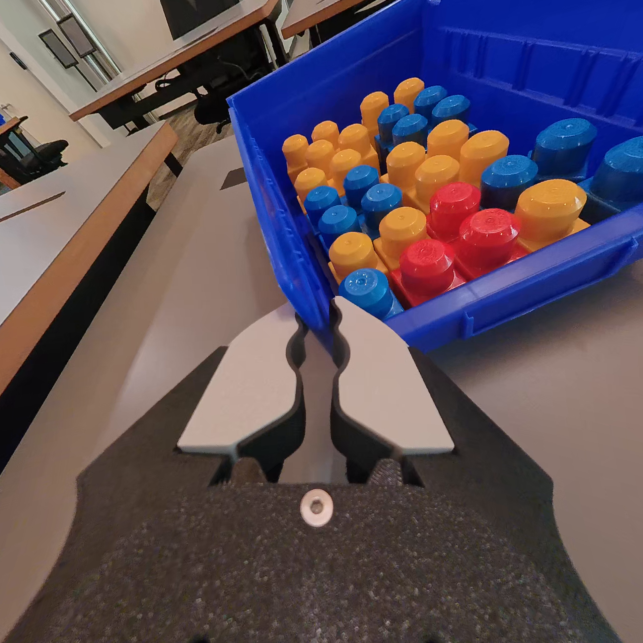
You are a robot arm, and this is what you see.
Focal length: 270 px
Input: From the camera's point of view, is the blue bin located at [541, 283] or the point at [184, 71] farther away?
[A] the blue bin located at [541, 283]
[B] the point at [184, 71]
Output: B
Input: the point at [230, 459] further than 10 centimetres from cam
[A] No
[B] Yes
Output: A
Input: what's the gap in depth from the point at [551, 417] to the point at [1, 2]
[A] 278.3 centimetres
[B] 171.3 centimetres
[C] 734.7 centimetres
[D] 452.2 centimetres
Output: A
